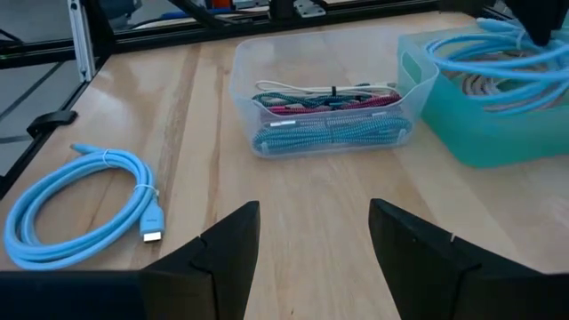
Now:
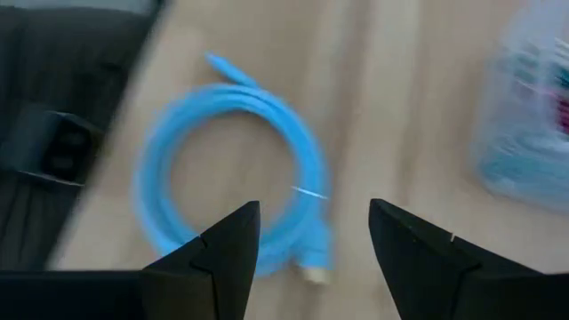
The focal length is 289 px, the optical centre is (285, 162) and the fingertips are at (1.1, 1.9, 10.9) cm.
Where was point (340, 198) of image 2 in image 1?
[171, 192]
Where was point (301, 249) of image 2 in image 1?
[140, 221]
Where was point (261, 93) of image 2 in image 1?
[112, 150]
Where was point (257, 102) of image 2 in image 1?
[109, 155]
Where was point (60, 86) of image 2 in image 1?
out of view
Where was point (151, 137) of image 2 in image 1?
[27, 192]
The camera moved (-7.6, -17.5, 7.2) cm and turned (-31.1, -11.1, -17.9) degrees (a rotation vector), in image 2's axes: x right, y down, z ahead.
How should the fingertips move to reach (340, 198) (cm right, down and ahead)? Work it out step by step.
Same point in image 1: (171, 192)
Lens distortion: small
With the camera's turn undone = (171, 192) rotated by (31.1, 11.1, 17.9) degrees = (244, -1)
Shift in y = -1 - 198 = -199 px
Pixels from centre = -1 - 162 = -163 px
Depth = (focal length * move down - pixels from centre * move ahead) / shift = (289 * (-17.5) - (-163) * 7.2) / (-199) = (-5057.5 - (-1173.6)) / (-199) = -3883.9 / (-199) = 19.5 cm
Right of the camera = (x - centre x) * depth / focal length = (340 - 285) * 19.5 / 289 = 3.7 cm
Down from the camera = (y - centre y) * depth / focal length = (198 - 162) * 19.5 / 289 = 2.4 cm
From the fingertips = (right, down, depth) - fingertips = (3.7, 2.4, 19.5) - (1.1, 1.9, 10.9) = (2.6, 0.5, 8.6) cm
Between the fingers? no
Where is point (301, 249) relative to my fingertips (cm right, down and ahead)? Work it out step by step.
Same point in image 1: (140, 221)
Lens distortion: small
With the camera's turn undone = (140, 221) rotated by (31.1, 11.1, 17.9) degrees = (211, 23)
Shift in y = 23 - 249 = -226 px
Pixels from centre = 23 - 162 = -139 px
Depth = (focal length * move down - pixels from centre * move ahead) / shift = (289 * (-17.5) - (-139) * 7.2) / (-226) = (-5057.5 - (-1000.8)) / (-226) = -4056.7 / (-226) = 17.9 cm
Right of the camera = (x - centre x) * depth / focal length = (301 - 285) * 17.9 / 289 = 1.0 cm
Down from the camera = (y - centre y) * depth / focal length = (249 - 162) * 17.9 / 289 = 5.4 cm
From the fingertips = (right, down, depth) - fingertips = (1.0, 5.4, 17.9) - (1.1, 1.9, 10.9) = (-0.1, 3.5, 7.0) cm
Between the fingers? no
